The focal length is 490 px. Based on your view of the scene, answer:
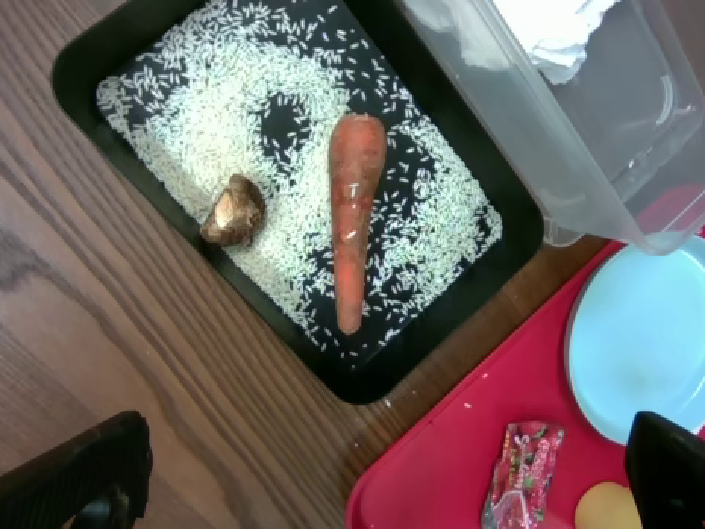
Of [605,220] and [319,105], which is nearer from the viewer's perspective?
[605,220]

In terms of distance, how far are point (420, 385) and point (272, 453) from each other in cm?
11.9

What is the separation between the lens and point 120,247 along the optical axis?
32.0 centimetres

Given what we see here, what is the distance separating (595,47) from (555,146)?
146mm

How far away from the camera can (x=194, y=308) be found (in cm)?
33.3

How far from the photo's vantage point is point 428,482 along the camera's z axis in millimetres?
382

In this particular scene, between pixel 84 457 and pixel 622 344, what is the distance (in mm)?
423

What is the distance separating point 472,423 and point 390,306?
11.9 centimetres

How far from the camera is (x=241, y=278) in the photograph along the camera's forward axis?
0.33 m

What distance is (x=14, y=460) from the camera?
0.32m

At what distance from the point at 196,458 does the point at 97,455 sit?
0.953 ft

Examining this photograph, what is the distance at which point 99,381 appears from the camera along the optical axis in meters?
0.33

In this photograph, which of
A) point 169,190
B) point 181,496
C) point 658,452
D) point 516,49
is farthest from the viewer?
point 181,496

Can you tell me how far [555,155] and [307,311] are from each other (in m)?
0.19

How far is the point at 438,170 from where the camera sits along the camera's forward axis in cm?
35.2

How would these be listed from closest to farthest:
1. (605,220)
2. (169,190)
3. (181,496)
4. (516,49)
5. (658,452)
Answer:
(658,452) → (516,49) → (605,220) → (169,190) → (181,496)

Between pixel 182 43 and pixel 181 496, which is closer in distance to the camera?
pixel 182 43

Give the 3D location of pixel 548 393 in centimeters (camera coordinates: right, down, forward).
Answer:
(16.2, 10.7, 39.4)

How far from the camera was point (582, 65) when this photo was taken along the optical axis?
0.36m

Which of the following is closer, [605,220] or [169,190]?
[605,220]

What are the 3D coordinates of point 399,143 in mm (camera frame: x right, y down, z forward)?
(33, -85, 344)

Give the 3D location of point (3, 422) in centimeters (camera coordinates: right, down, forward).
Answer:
(-21.5, 9.8, 32.0)

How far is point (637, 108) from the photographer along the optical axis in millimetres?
376
